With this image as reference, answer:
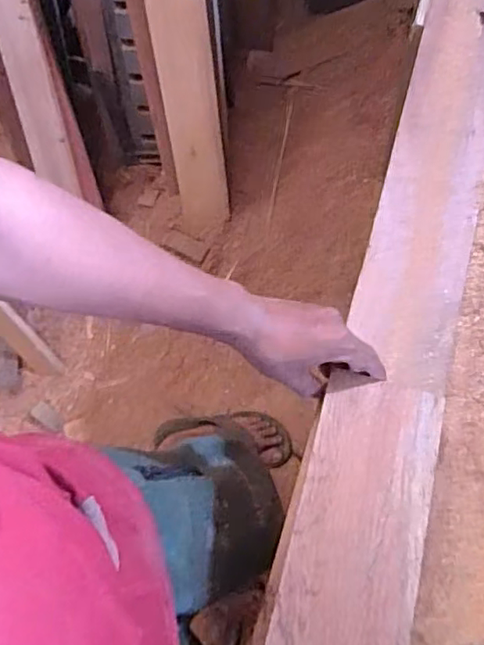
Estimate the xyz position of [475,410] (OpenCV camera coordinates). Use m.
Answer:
(0.270, 0.099, 0.689)

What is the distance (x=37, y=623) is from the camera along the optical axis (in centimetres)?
29.8

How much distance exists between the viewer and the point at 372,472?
0.546 m

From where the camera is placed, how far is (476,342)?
701 millimetres

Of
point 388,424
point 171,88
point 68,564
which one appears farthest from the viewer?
point 171,88

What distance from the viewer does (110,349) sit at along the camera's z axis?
1489 millimetres

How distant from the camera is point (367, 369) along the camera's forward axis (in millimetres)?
568

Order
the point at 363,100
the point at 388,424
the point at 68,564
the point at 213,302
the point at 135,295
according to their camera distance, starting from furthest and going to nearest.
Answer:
the point at 363,100, the point at 388,424, the point at 213,302, the point at 135,295, the point at 68,564

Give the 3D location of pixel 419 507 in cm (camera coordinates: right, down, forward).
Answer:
(15.7, 15.9, 54.0)

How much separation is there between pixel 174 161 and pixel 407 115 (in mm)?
847

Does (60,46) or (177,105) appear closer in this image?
(177,105)

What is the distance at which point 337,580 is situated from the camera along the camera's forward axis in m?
0.526

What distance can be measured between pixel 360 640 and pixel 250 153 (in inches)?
51.00

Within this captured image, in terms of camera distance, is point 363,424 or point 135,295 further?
point 363,424

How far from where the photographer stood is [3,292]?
14.92 inches

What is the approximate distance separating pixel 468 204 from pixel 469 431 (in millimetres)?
287

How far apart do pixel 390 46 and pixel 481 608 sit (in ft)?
4.371

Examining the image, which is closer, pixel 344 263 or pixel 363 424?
pixel 363 424

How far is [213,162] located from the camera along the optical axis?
1.529m

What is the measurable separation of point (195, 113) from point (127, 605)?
125.4cm

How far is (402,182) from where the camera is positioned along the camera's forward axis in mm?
768

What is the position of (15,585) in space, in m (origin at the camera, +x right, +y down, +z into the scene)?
(-0.096, 0.111, 0.295)

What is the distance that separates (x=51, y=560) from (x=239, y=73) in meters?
1.589
